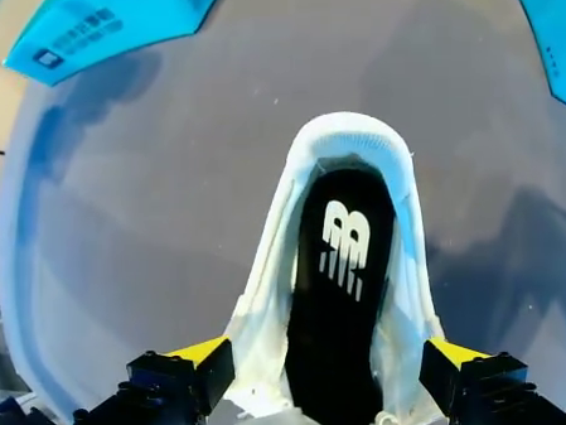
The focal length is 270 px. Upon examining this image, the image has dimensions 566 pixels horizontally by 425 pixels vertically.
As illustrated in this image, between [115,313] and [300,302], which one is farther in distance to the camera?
[115,313]

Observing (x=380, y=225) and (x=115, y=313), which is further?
(x=115, y=313)

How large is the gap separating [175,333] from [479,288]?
0.276 metres

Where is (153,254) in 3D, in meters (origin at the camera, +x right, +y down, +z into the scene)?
(-0.123, 0.035, 0.226)

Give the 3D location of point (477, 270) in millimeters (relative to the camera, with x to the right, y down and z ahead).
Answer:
(158, 44, 172)

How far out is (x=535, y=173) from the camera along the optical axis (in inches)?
6.47

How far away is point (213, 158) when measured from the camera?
0.723ft

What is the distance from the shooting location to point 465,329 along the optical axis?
169 millimetres

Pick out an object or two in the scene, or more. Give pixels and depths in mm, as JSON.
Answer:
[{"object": "black insole", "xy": [335, 303], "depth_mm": 155}, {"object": "white shoe", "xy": [335, 251], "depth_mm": 156}]

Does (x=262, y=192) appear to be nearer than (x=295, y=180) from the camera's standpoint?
No

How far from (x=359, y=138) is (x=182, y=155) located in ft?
0.615

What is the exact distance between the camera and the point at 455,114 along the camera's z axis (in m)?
0.185

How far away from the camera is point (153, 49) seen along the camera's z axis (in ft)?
0.827

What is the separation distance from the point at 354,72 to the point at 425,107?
68 mm

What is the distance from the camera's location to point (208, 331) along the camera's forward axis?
211 mm

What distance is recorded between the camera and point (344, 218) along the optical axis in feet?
0.506

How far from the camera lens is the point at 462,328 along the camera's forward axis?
17.0 cm

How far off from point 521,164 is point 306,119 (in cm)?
20.1
